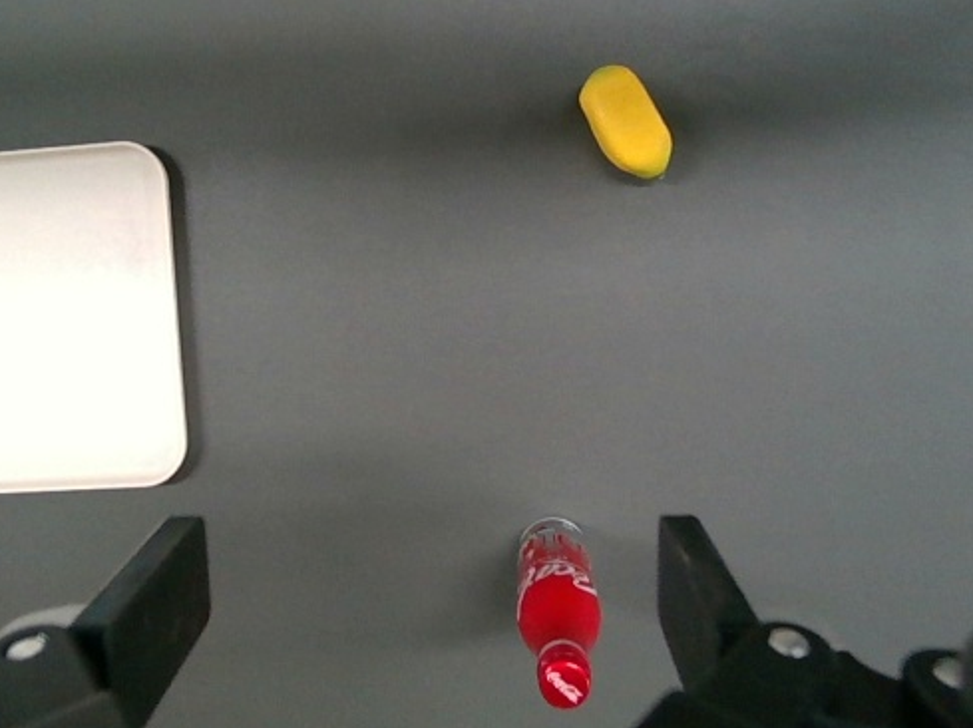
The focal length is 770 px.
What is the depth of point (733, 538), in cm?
57.2
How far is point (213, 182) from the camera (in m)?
0.592
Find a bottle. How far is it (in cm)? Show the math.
Position in the image: (558, 605)
Endpoints: (518, 612), (599, 612)
Size in pixels = 599 - 518 = 81 px
Actual size ≈ 4.9 cm
Distance = focal length * actual size / size in pixels = 770 * 4.9 / 81 = 46.6 cm
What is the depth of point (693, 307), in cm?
57.2
